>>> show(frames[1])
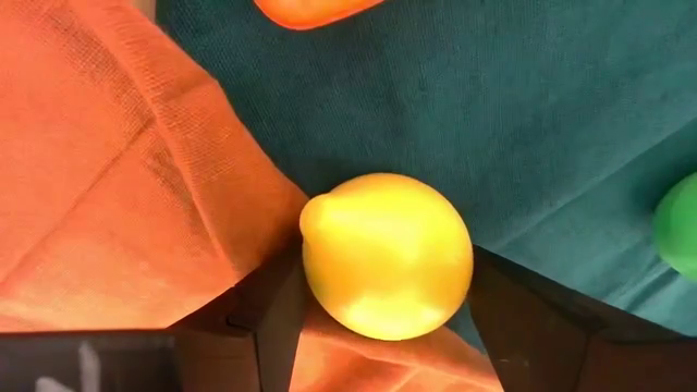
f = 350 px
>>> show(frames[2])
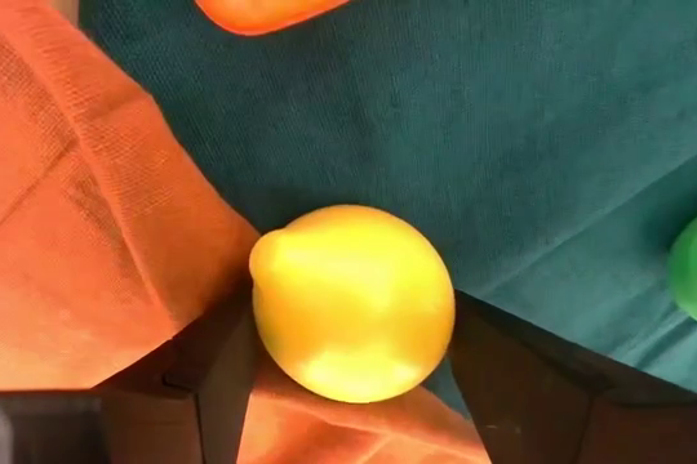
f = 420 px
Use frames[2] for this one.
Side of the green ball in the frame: right.
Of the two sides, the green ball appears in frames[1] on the right.
